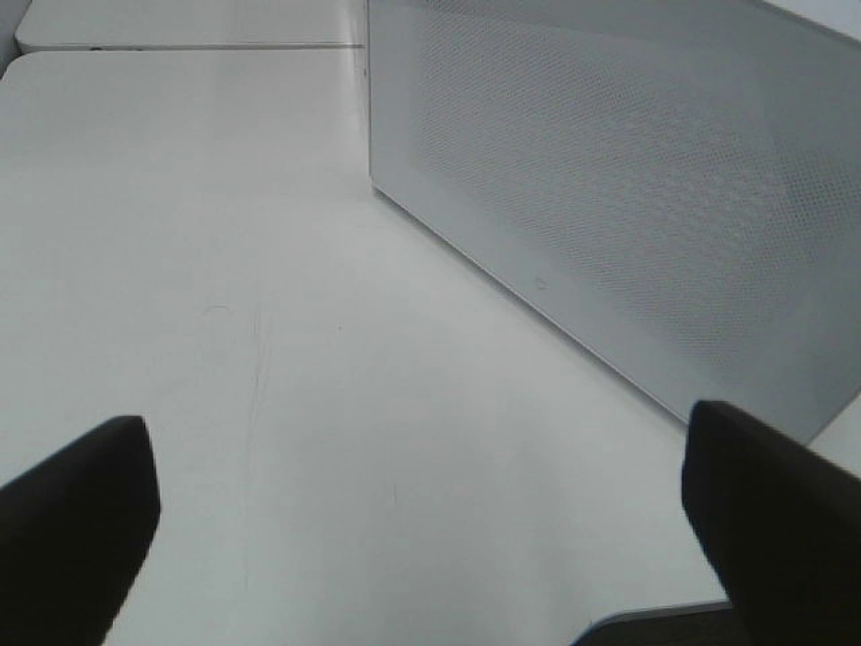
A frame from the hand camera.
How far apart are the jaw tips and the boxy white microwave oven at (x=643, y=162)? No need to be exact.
25cm in a straight line.
